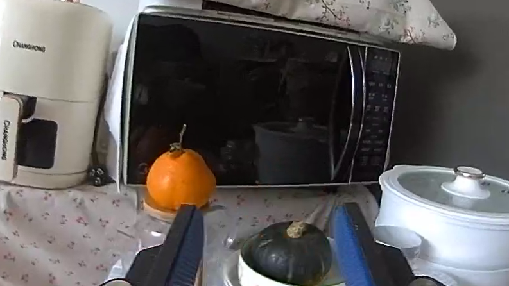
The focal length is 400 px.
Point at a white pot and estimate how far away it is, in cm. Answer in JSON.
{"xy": [473, 218], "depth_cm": 36.5}
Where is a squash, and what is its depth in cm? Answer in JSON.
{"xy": [180, 178], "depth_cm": 42.7}
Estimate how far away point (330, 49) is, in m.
0.62
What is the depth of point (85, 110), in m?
0.57
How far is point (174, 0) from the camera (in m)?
0.51
